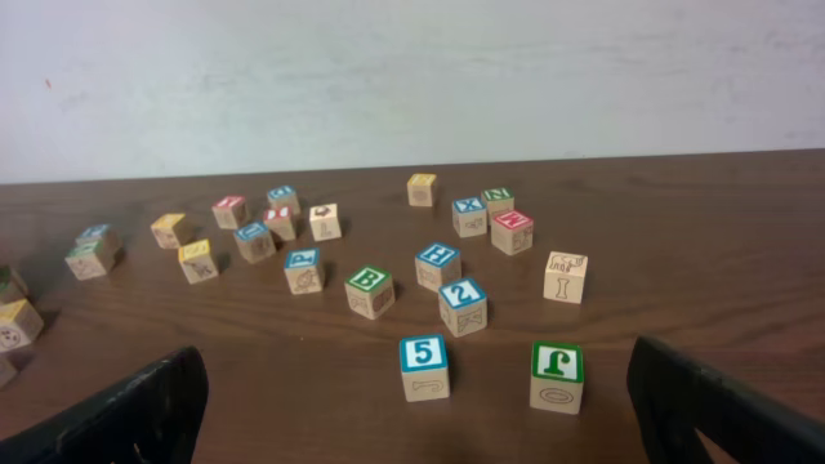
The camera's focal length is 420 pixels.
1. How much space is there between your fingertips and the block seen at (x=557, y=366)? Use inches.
7.5 inches
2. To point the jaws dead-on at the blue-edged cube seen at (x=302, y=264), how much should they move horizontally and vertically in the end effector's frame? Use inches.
3.9 inches left, then 4.6 inches down
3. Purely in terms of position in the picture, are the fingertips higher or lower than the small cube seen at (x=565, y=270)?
lower
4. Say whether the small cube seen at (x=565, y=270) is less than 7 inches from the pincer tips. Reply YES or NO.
NO
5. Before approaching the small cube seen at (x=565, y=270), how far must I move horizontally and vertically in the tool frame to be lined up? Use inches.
4.8 inches right, then 3.8 inches down
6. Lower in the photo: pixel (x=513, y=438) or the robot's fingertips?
pixel (x=513, y=438)
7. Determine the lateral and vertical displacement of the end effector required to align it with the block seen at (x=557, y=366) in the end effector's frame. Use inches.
3.6 inches right, then 4.4 inches down
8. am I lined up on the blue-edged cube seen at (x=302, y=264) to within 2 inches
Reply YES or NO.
NO
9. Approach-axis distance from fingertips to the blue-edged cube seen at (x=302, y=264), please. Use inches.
10.2 inches
